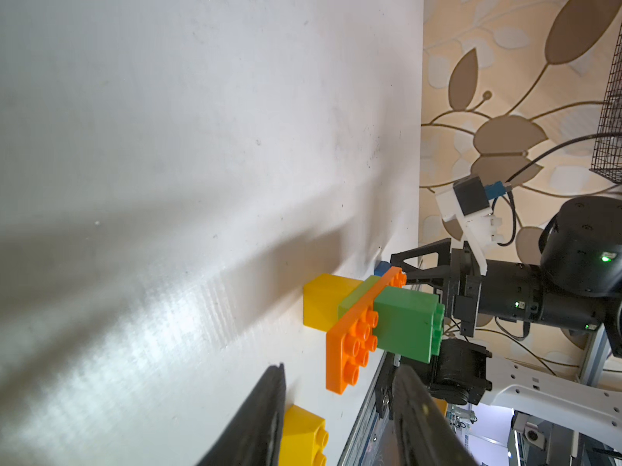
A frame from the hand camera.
In a straight line, how far is the loose yellow brick @ [303, 435] from the fingertips in centimetres? A rough figure will do.
Answer:
11 centimeters
